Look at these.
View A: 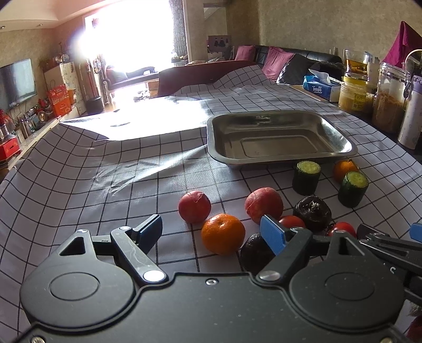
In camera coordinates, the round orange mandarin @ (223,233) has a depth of 0.165 meters.
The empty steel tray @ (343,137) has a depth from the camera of 0.293 meters.
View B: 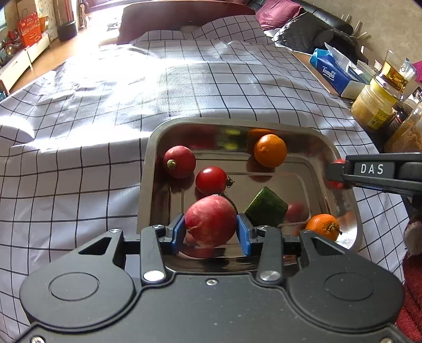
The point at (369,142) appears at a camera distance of 0.312 meters.
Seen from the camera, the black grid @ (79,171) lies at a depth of 0.205 meters.
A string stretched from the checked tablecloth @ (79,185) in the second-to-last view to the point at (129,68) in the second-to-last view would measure 4.383 meters.
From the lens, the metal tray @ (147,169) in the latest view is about 0.187 meters away.
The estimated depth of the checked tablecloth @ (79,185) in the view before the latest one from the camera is 0.283 meters.
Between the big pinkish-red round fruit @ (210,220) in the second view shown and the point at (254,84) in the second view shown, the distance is 0.275 meters.
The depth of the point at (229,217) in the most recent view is 0.133 meters.
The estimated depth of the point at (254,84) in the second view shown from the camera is 0.318 meters.
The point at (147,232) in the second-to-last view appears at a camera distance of 0.116 meters.
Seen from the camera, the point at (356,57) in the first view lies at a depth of 0.369 meters.
